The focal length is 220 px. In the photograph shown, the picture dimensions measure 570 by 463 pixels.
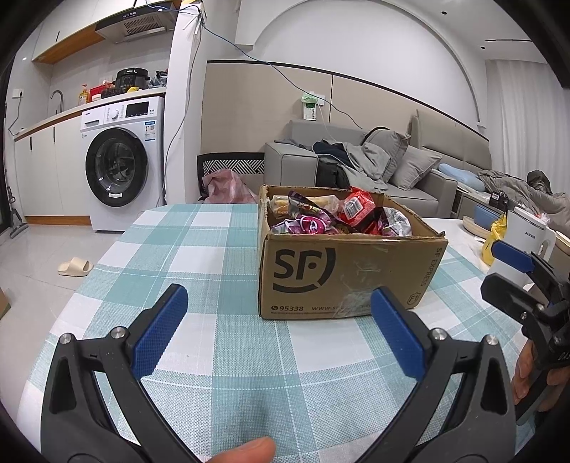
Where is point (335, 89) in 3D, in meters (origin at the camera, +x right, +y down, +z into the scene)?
(0.548, -1.329, 1.827)

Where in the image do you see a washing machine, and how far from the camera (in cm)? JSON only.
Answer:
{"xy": [120, 160], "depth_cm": 128.9}

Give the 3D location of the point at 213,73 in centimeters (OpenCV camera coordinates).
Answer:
(-61.5, -139.9, 162.2)

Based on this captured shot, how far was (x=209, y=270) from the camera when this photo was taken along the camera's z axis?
1.161 ft

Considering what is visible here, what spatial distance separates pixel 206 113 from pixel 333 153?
4.003 feet

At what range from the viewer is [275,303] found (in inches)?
9.95

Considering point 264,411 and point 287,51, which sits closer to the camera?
point 264,411

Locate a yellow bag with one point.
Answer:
(495, 234)

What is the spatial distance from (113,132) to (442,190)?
2679 mm

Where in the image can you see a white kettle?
[524,232]

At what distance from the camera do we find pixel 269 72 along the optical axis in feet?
5.57

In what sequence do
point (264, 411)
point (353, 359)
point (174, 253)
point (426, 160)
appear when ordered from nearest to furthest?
point (264, 411), point (353, 359), point (174, 253), point (426, 160)

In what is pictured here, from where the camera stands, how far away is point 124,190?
4.291 ft

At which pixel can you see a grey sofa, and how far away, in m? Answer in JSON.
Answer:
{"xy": [415, 204], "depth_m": 1.516}

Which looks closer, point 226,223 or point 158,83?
point 226,223

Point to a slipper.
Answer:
(74, 266)

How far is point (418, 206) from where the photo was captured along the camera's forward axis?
1.52m

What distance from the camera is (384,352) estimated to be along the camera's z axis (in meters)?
0.22

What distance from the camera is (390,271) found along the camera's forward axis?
0.792 feet

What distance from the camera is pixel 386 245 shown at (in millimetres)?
225

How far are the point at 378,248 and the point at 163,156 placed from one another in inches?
60.80

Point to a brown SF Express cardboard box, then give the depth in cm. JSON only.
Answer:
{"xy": [341, 278], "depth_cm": 24.0}

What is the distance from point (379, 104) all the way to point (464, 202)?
138.1 cm
